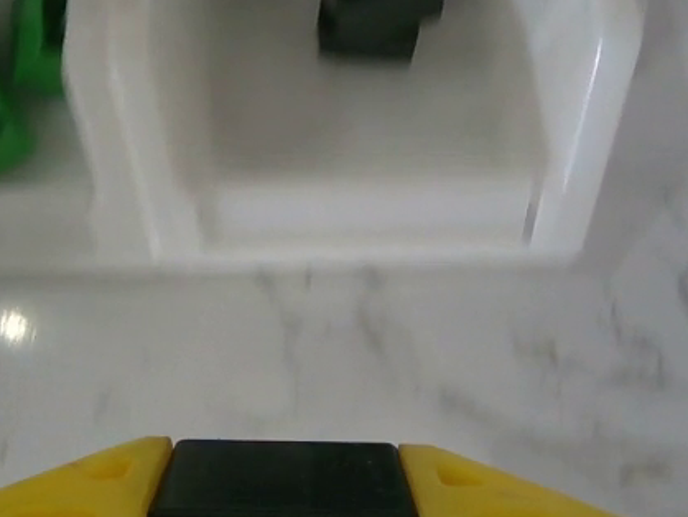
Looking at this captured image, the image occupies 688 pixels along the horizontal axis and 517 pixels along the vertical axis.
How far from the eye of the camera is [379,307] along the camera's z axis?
21.4 cm

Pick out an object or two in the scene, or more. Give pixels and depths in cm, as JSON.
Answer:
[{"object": "tray", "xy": [362, 214], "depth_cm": 17.5}]

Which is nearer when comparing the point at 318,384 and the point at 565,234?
the point at 565,234

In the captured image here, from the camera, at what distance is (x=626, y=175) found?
0.724ft

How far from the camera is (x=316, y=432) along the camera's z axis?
20.7cm

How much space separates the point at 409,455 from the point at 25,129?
0.183 meters

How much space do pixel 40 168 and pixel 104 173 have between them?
0.074 m

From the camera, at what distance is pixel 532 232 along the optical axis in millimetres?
179

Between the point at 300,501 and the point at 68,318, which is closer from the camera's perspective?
the point at 300,501

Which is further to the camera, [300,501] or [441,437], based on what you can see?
[441,437]

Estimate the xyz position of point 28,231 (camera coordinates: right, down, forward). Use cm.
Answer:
(-8.9, -0.8, 17.5)

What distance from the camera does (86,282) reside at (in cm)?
21.5

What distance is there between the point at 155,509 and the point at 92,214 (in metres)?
0.117

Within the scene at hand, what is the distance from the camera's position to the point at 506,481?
0.082 meters

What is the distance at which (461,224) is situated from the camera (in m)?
0.178

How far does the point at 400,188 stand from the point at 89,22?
87 millimetres

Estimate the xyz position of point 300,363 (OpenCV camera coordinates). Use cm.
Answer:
(-1.4, 3.4, 21.1)

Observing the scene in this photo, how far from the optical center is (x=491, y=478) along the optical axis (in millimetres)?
83
